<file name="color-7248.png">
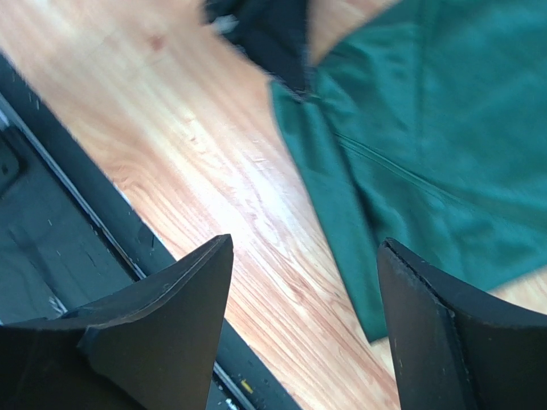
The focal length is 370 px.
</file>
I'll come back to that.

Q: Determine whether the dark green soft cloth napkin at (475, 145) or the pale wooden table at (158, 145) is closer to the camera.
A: dark green soft cloth napkin
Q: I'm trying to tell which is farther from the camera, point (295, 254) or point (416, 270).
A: point (295, 254)
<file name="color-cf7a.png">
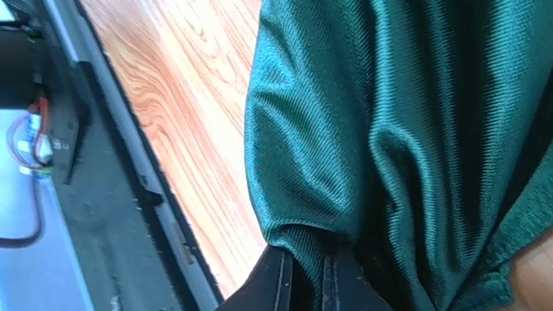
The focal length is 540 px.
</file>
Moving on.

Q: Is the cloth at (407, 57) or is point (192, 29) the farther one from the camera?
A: point (192, 29)
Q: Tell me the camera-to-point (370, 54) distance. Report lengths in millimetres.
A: 124
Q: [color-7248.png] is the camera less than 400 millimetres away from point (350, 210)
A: yes
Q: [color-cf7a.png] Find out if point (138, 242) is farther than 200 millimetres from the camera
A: yes
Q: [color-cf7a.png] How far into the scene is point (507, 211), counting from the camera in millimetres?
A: 123
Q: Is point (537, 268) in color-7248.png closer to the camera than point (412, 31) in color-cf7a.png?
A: no
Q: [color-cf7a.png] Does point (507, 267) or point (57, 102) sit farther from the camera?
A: point (57, 102)
